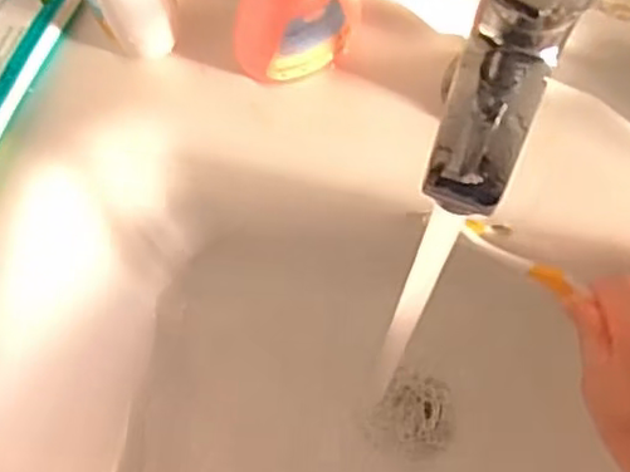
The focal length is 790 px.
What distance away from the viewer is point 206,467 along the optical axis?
493mm

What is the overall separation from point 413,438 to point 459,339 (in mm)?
68

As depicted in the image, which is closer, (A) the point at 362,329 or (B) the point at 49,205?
(B) the point at 49,205

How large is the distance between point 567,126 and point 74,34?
10.93 inches

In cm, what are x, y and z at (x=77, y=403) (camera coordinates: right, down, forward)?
(-13.8, 9.8, 46.2)

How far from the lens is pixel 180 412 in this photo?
1.641 ft

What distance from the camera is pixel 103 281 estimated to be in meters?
0.472

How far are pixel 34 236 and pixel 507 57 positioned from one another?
0.263 meters

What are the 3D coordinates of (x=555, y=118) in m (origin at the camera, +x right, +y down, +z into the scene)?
(0.131, -0.064, 0.430)

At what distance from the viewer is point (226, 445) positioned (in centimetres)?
49.8

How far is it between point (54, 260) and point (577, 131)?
29.8 cm

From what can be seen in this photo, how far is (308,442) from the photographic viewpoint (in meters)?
0.498

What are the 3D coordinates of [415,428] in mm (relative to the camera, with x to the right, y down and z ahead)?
(63, 121, 490)

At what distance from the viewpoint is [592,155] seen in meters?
0.431

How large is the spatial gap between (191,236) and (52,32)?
148 mm

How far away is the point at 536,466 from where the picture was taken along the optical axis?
0.483 metres

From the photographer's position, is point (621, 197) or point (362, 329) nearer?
point (621, 197)

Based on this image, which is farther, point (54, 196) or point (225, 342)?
point (225, 342)

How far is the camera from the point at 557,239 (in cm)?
44.4

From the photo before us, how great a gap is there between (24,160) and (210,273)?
14.0cm

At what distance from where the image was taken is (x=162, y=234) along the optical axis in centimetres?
49.5
